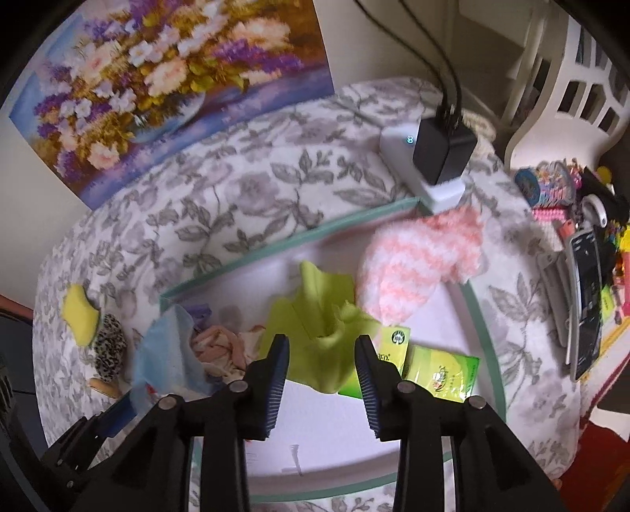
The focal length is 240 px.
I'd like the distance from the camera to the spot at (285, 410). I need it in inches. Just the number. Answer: 7.9
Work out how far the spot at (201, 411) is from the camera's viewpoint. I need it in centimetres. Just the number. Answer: 6.7
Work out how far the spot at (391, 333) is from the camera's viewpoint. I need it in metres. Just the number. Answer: 0.183
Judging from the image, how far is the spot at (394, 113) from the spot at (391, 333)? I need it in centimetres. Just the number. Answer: 31.6
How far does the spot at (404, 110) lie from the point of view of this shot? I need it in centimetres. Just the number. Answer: 29.2
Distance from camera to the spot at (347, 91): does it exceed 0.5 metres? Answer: no
